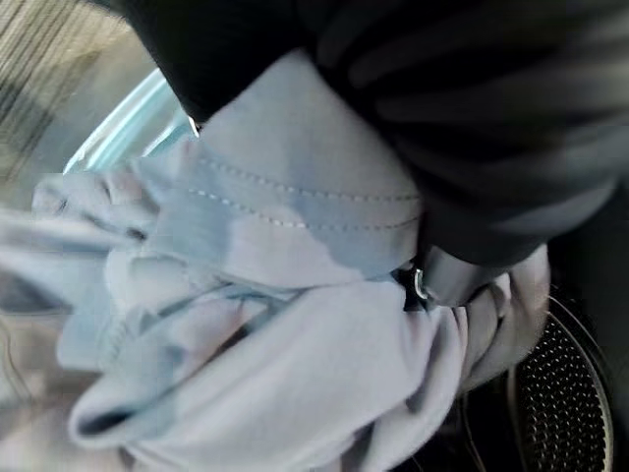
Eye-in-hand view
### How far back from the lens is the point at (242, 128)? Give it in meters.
Around 0.082 meters

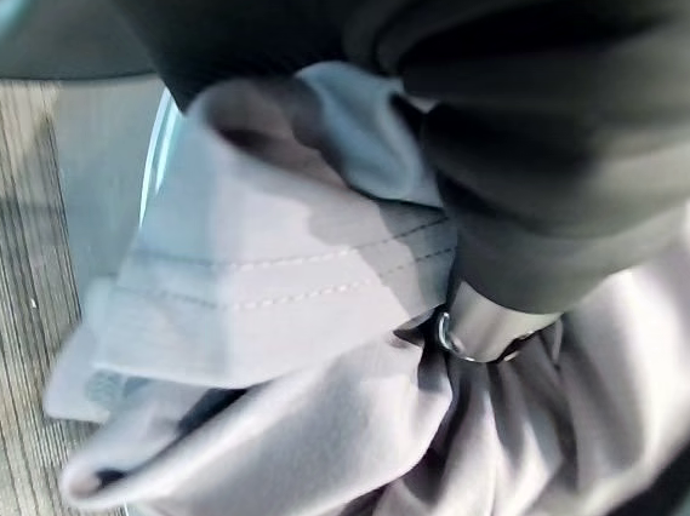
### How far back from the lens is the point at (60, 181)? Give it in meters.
Around 0.427 meters

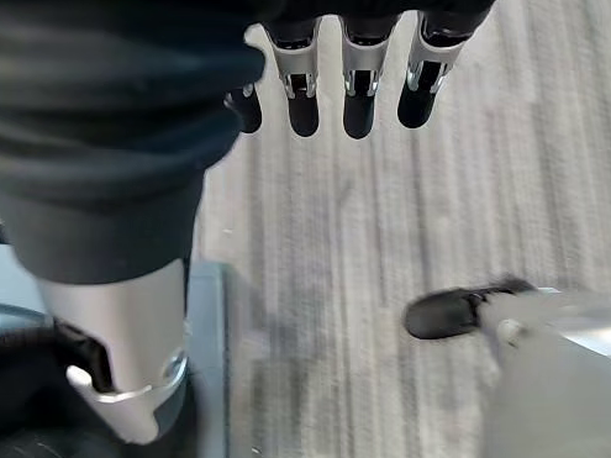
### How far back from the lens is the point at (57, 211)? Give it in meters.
Around 0.054 meters

